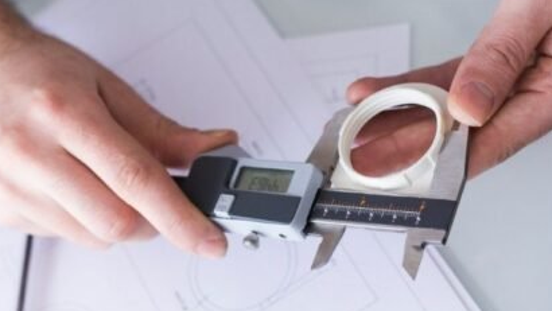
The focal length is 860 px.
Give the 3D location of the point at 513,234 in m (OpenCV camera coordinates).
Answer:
(0.18, 0.06, 0.66)

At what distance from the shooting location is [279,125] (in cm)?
75

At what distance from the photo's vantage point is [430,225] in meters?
0.52

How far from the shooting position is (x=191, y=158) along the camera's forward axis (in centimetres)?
70

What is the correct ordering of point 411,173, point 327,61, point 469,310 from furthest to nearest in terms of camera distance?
point 327,61 > point 469,310 > point 411,173

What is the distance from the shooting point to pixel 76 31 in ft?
3.04

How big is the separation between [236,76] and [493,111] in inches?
11.4

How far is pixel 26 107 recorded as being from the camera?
2.40 feet

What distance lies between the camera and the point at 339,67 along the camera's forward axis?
77cm

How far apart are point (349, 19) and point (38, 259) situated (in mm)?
380

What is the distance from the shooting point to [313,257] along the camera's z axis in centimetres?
65

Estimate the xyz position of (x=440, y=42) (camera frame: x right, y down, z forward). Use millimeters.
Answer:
(142, -97, 735)

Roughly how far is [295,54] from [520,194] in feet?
0.84

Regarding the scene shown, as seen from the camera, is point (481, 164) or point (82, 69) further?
point (82, 69)

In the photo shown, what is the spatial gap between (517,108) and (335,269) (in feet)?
0.61

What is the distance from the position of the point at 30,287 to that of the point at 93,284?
0.23 feet

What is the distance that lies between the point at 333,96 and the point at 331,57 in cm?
6

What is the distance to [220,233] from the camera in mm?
632

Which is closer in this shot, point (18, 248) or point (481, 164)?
point (481, 164)

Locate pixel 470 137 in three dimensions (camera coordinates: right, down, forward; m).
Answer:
(0.14, -0.01, 0.59)

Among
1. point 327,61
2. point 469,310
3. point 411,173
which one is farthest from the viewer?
point 327,61

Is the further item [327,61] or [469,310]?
[327,61]

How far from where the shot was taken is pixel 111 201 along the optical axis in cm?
70
